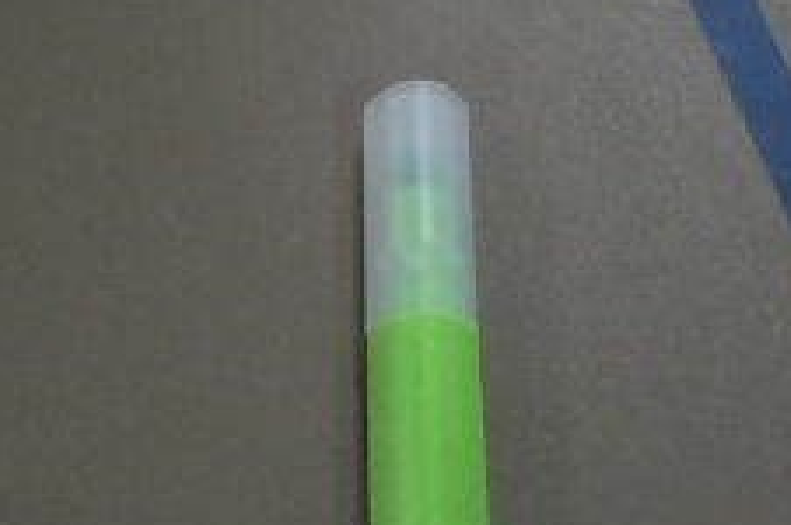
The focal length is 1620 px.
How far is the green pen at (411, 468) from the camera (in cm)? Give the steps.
Actual span ≈ 1.5 cm
Edge pixels: (368, 469), (483, 468)
Apparent span = √((483 − 368)² + (469 − 468)²) = 115 px
Depth = focal length × actual span / apparent span = 1620 × 1.5 / 115 = 21.1 cm
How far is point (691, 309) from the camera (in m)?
0.231
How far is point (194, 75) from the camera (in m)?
0.254
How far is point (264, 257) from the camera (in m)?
0.238
